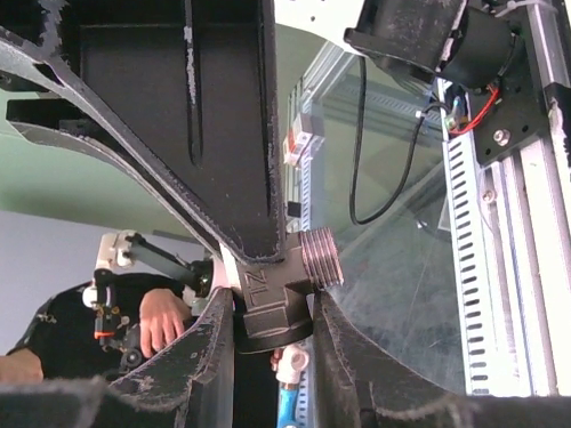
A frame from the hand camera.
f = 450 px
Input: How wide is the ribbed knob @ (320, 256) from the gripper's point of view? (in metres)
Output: 0.010 meters
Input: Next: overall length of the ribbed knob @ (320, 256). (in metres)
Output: 0.018 meters
